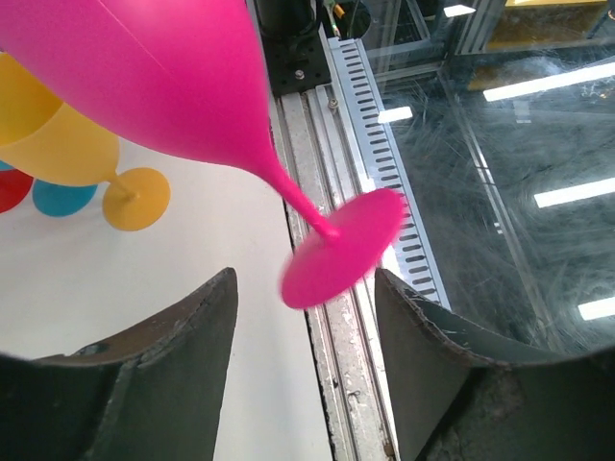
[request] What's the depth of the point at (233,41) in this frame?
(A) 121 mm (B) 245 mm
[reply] (A) 121 mm
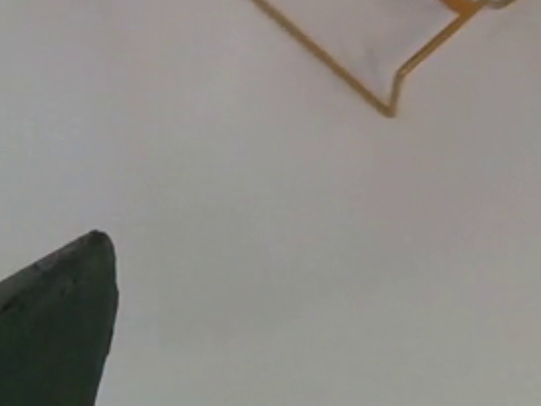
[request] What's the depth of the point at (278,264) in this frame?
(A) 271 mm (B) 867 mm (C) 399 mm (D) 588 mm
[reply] (C) 399 mm
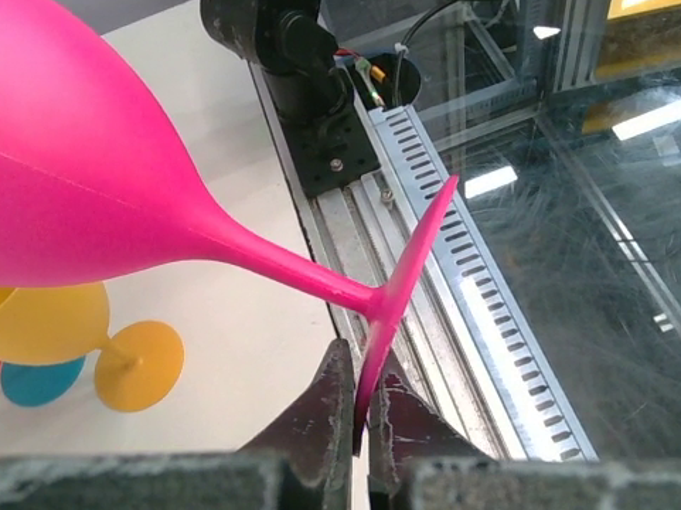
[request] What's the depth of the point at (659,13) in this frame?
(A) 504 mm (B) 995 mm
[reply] (A) 504 mm
